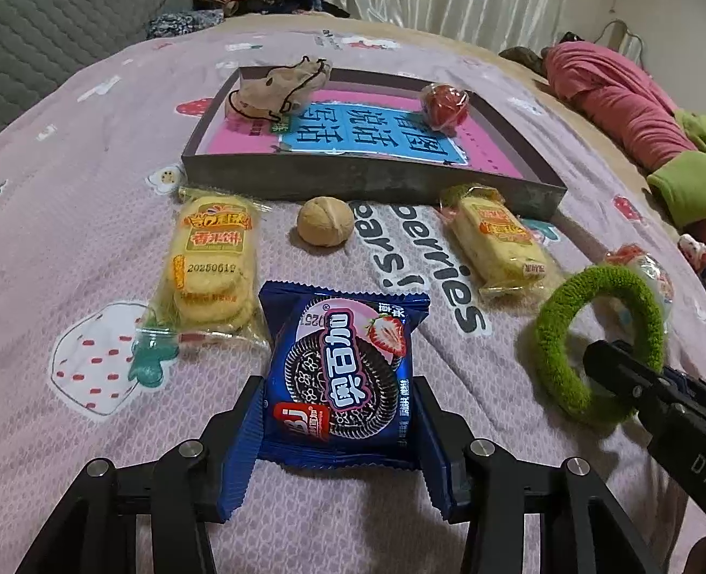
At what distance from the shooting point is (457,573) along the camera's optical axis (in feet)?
0.264

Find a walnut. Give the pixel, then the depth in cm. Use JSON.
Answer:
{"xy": [325, 223], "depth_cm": 18.0}

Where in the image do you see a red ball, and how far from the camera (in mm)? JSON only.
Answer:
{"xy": [445, 104], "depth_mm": 291}

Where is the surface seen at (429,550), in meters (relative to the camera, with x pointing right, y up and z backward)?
(0.028, -0.091, -0.087)

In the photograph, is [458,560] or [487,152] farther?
[487,152]

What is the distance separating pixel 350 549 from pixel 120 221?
0.218 m

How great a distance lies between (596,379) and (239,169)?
23.7 cm

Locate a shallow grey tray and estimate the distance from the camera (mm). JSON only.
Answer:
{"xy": [373, 182], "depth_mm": 219}

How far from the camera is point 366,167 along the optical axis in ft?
0.685

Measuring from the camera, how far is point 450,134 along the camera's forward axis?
1.058 feet

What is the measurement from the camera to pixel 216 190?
0.667 feet

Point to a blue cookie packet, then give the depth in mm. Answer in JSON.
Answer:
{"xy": [340, 360], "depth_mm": 113}

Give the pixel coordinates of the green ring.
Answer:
(561,338)

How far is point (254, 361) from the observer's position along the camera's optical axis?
0.433 feet

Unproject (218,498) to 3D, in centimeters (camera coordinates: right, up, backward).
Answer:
(-3.0, -4.8, -5.9)

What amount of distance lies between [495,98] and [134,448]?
0.610 m

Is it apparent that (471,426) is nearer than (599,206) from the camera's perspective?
Yes

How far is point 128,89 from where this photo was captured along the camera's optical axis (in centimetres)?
32.8

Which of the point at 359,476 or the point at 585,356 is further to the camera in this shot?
the point at 585,356

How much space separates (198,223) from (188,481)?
123 millimetres

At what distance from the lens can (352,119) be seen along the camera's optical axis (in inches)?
11.98

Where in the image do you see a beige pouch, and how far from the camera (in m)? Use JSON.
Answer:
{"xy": [276, 91], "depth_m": 0.242}

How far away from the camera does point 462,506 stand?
0.204 feet
